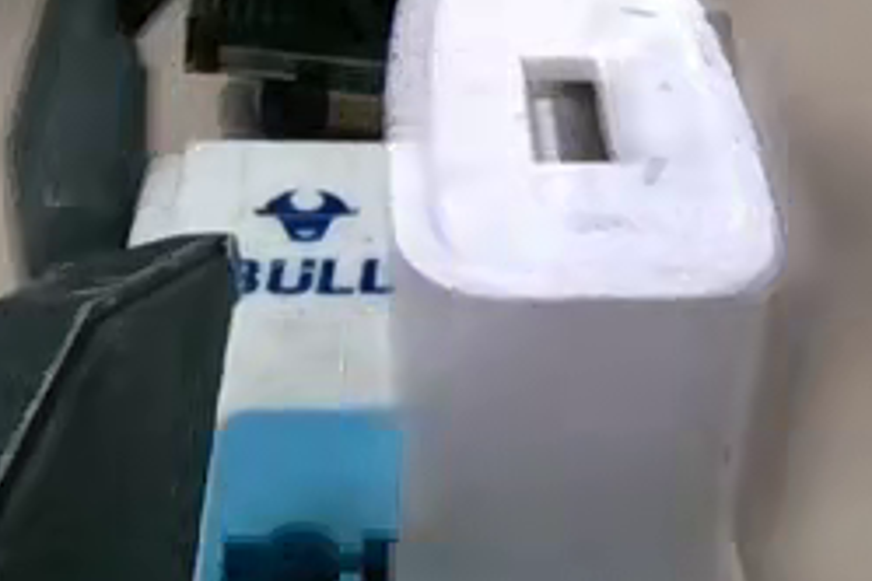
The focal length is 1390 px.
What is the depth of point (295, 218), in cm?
14.8
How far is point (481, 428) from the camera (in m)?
0.09
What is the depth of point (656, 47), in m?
0.12
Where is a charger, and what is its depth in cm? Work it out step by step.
Pixel: (572, 365)
Edge pixels: (398, 369), (759, 362)
Size in the image = √((759 - 398)² + (369 - 362)²) = 361 px
Physical size ≈ 2.5 cm
Distance from the camera = focal length × physical size / size in the image = 1390 × 2.5 / 361 = 9.6 cm
